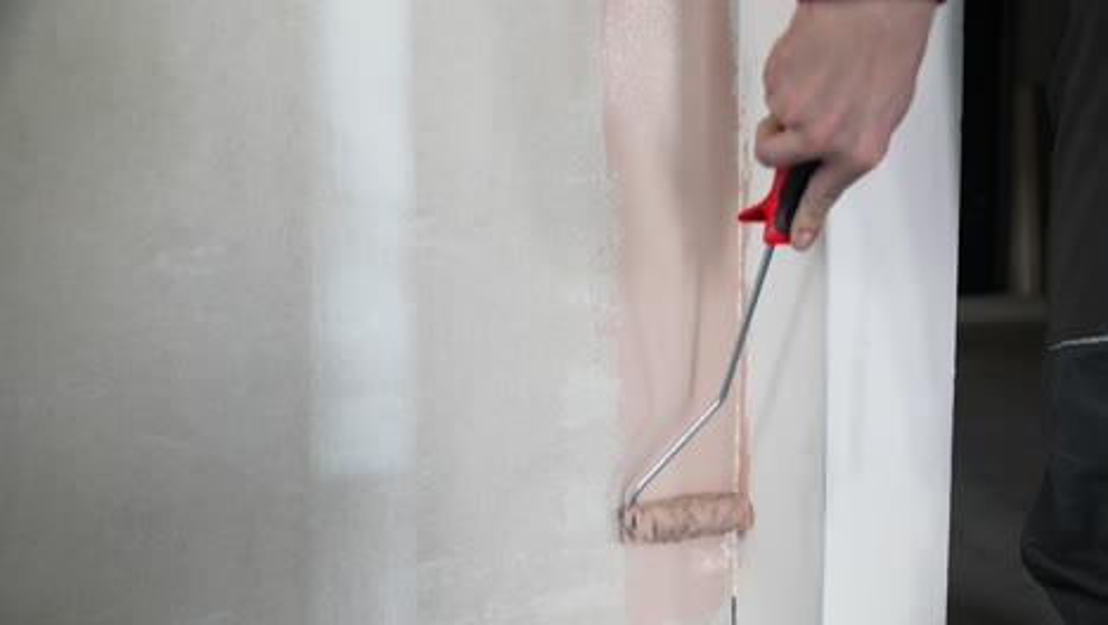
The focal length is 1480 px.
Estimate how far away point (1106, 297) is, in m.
0.835
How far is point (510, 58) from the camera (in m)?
0.925
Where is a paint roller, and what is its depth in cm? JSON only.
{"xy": [713, 505], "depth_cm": 101.5}
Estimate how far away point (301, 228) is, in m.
0.883
